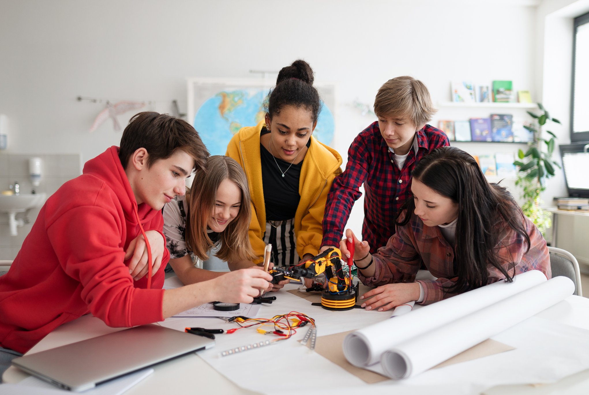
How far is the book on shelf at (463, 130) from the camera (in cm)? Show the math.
Edge pixels: (462, 120), (462, 141)
Real size across the view ~ 24.3 cm
Size in the image = 141 - 120 = 21 px
Focal length ~ 390 px
Distance = focal length * real size / size in the image = 390 * 24.3 / 21 = 451.3 cm
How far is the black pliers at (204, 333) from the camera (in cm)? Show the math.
Edge pixels: (184, 330), (222, 333)
Real size across the view ~ 10.0 cm
Size in the image = sqrt((222 - 184)**2 + (333 - 330)**2) = 38 px
Distance = focal length * real size / size in the image = 390 * 10.0 / 38 = 102.6 cm
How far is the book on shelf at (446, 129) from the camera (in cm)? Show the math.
Edge pixels: (449, 120), (449, 141)
Real size across the view ~ 24.1 cm
Size in the image = 141 - 120 = 21 px
Distance = focal length * real size / size in the image = 390 * 24.1 / 21 = 447.6 cm
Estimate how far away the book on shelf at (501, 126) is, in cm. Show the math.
Edge pixels: (501, 114), (501, 141)
Real size across the view ~ 32.4 cm
Size in the image = 141 - 114 = 27 px
Distance = focal length * real size / size in the image = 390 * 32.4 / 27 = 468.0 cm
